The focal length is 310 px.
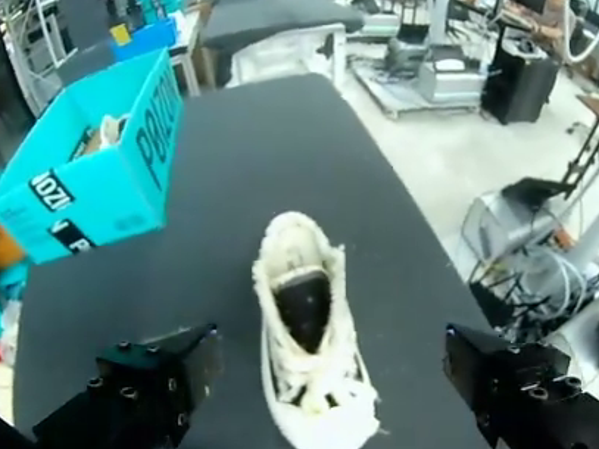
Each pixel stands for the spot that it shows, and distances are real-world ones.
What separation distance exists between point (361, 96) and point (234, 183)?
1.849 meters

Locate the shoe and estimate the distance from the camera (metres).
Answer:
(311, 331), 0.253 metres

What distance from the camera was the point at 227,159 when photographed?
52.5cm

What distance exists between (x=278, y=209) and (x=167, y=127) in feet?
0.951

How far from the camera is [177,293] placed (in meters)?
0.369

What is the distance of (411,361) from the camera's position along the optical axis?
293 mm

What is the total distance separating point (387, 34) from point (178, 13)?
2.315m

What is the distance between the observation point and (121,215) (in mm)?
397

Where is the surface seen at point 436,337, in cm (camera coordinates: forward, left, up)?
(30.5, -14.9, -12.7)

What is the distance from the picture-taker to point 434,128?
5.828 ft

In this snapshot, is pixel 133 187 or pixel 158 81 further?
pixel 158 81

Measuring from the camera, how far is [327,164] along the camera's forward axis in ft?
1.629

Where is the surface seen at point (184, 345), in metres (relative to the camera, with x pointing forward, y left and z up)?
(0.082, 0.034, -0.035)

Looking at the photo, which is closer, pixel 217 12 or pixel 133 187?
pixel 133 187

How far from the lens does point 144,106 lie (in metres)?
0.415

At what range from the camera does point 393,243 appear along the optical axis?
0.391 metres

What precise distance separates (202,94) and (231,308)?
1.879 ft

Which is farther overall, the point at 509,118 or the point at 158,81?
the point at 509,118
